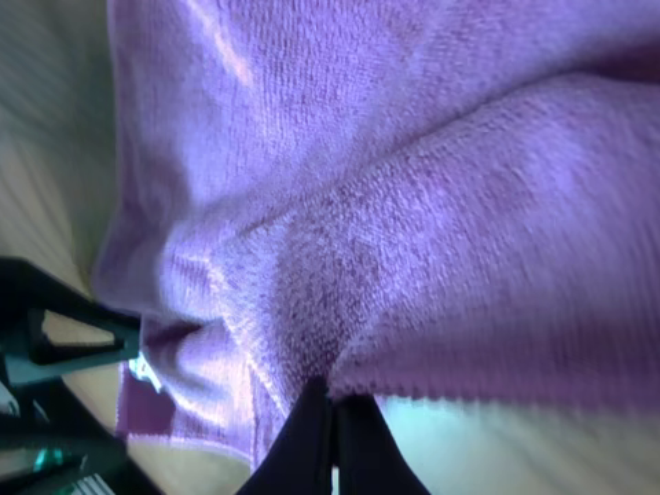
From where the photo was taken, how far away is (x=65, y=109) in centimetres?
21.1

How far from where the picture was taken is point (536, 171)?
0.302ft

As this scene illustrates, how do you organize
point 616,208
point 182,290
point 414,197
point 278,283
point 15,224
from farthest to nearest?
1. point 15,224
2. point 182,290
3. point 278,283
4. point 414,197
5. point 616,208

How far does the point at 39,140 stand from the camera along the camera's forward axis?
0.23 metres

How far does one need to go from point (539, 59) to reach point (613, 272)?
4.6 centimetres

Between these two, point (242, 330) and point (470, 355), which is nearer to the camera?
point (470, 355)

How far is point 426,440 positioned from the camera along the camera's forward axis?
139 millimetres

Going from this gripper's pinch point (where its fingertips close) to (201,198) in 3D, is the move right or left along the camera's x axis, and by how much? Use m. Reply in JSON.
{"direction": "left", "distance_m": 0.047}

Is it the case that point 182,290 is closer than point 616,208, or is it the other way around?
point 616,208

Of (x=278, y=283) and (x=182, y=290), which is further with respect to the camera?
(x=182, y=290)

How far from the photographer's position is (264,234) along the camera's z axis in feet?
0.45

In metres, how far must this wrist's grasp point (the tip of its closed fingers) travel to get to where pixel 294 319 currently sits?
0.04

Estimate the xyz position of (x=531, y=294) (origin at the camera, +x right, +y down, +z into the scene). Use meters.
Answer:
(0.045, 0.011, 0.099)

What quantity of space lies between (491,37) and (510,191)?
0.108ft

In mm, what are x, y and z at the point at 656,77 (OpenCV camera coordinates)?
(62, -32, 83)

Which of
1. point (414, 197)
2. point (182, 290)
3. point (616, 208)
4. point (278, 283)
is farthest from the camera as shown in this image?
point (182, 290)

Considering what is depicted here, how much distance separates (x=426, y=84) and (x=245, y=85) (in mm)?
60

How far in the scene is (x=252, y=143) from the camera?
142 millimetres

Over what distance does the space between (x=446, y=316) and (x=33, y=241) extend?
28.0 cm

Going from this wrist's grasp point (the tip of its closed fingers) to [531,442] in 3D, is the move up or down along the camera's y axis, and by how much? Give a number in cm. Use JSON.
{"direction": "down", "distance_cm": 1.8}

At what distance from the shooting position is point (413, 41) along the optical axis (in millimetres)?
105

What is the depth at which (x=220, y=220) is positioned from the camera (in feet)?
0.50

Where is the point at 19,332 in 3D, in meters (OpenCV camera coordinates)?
(-0.147, 0.040, 0.210)

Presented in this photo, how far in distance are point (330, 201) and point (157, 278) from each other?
0.299ft

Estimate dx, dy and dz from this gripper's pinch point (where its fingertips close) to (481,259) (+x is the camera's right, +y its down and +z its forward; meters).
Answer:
(0.034, -0.032, 0.006)

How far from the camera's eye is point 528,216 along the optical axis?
95 mm

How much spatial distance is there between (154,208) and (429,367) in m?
0.13
